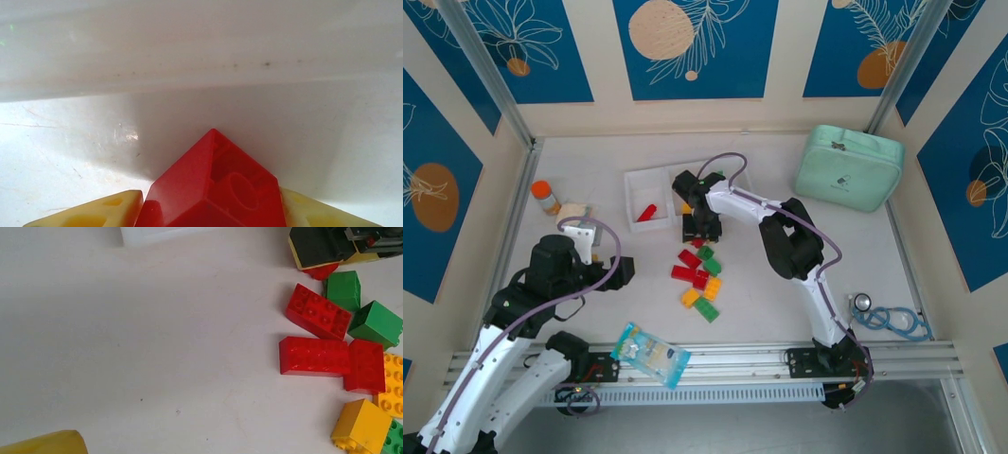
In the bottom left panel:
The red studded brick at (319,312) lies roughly 25.4 centimetres from the fingertips.
